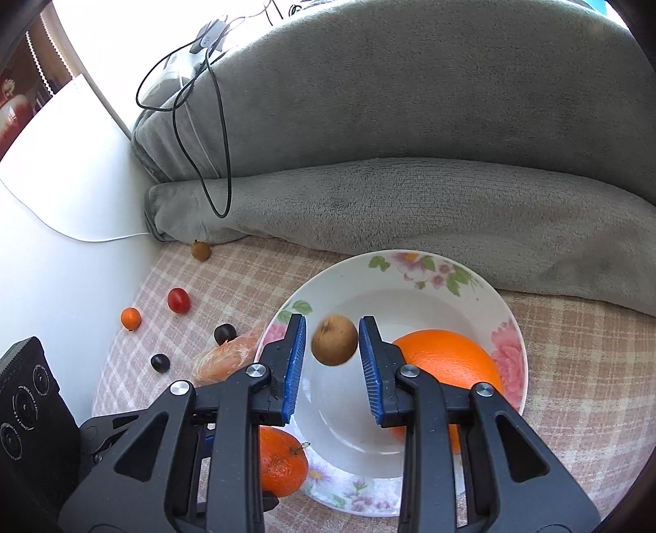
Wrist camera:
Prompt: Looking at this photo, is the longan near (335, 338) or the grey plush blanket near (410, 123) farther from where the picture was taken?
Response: grey plush blanket

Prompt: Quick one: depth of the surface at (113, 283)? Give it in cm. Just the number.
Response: 34.0

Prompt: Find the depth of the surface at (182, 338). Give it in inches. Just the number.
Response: 10.1

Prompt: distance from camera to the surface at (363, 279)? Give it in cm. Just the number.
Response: 18.5

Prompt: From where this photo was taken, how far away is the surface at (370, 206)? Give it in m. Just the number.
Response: 0.179

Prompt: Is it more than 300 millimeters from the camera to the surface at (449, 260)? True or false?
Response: False

